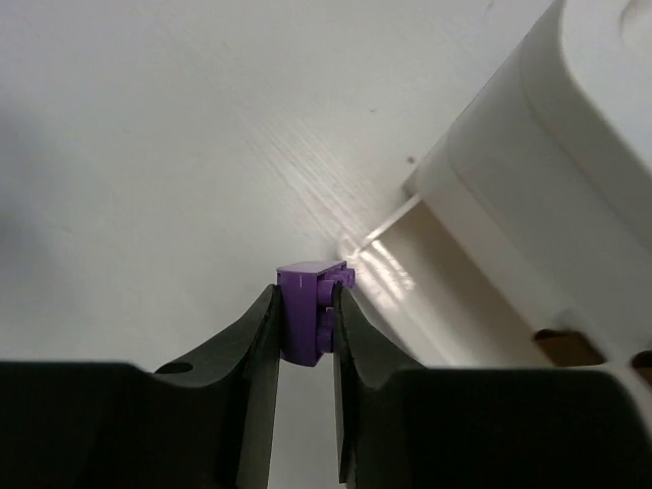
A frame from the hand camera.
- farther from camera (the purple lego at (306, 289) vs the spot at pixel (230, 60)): The spot at pixel (230, 60).
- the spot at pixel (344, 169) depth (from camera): 35.2 cm.
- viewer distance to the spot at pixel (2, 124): 35.9 cm.
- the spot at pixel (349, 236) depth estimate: 34.9 cm.
